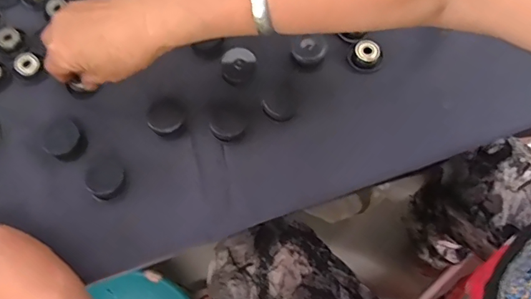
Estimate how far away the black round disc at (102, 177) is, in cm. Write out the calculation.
Edge pixels: (105, 158), (105, 201)
Actual size ≈ 3.6 cm
Size in the image = 201 − 158 = 43 px
Focal length ≈ 450 px
Distance = focal length × actual size ÷ size in the image = 450 × 3.6 ÷ 43 = 37.7 cm
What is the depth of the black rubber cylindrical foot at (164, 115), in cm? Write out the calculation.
Edge pixels: (166, 96), (166, 138)
Actual size ≈ 3.8 cm
Size in the image = 138 − 96 = 42 px
Distance = focal length × actual size ÷ size in the image = 450 × 3.8 ÷ 42 = 40.7 cm
